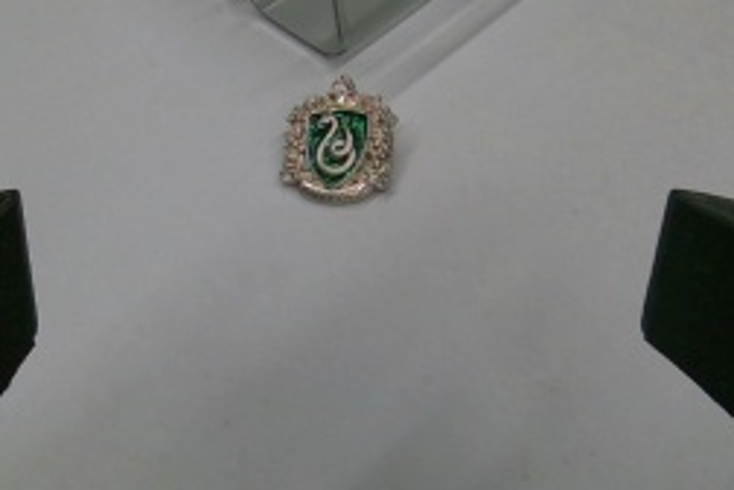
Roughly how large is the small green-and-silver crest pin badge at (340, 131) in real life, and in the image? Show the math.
Real size ~ 3.8 cm
Opposite edges: (333, 199), (347, 77)
Size in pixels = sqrt((347 - 333)**2 + (199 - 77)**2) = 123 px
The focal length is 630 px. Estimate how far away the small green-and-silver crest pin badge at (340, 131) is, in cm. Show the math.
Distance = focal length * real size / size in pixels = 630 * 3.8 / 123 = 19.5 cm
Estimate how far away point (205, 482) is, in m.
0.148
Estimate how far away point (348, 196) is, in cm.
18.8
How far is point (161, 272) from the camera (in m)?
0.185
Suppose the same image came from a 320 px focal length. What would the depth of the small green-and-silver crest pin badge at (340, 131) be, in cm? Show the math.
Distance = focal length * real size / size in pixels = 320 * 3.8 / 123 = 9.9 cm
